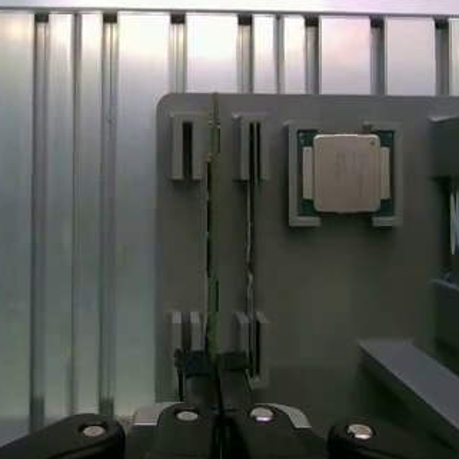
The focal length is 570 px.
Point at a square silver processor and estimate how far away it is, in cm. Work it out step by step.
Location: (346, 159)
Opposite edges: (348, 135), (348, 212)
Size in the image = 212 - 135 = 77 px
Physical size ~ 4.3 cm
Distance from the camera = focal length * physical size / size in the image = 570 * 4.3 / 77 = 31.8 cm
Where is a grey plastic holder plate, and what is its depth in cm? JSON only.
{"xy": [343, 280], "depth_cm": 32.1}
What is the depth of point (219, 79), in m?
0.33
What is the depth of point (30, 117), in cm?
32.6
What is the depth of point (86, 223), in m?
0.33
